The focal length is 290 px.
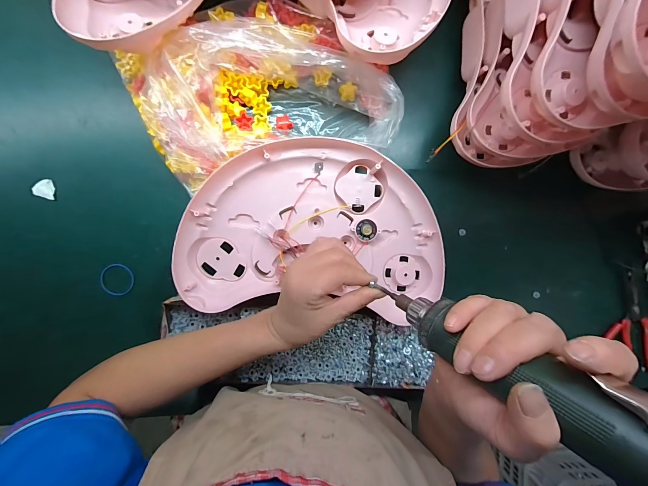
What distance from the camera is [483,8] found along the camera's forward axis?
379mm

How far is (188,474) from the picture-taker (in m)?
0.21

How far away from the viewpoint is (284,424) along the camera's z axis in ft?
0.83

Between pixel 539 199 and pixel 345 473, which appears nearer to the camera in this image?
pixel 345 473

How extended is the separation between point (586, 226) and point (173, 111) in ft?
2.13

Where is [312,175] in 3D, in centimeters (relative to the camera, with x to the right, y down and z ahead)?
(-1.5, -9.2, 39.5)

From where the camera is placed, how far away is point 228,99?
402mm

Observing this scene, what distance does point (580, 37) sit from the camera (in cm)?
31.0

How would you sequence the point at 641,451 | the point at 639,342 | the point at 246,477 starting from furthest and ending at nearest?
the point at 639,342
the point at 246,477
the point at 641,451

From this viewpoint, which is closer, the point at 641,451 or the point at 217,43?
the point at 641,451

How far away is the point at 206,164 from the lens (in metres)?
0.38

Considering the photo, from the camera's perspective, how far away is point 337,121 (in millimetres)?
435

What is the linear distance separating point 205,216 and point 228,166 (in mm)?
73

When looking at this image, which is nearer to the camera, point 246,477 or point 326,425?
point 246,477

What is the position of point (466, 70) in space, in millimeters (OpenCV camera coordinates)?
(199, -241, 410)

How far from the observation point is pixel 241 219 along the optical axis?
1.294ft

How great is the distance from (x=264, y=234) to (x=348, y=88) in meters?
0.24

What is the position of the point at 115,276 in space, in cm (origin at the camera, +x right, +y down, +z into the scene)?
(-29.5, 4.8, 41.6)

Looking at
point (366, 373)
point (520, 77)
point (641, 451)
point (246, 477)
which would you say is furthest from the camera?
point (366, 373)

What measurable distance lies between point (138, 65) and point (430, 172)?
452 millimetres

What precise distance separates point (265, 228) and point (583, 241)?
518 mm

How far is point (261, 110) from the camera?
1.367 feet

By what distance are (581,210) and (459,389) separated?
0.47 m
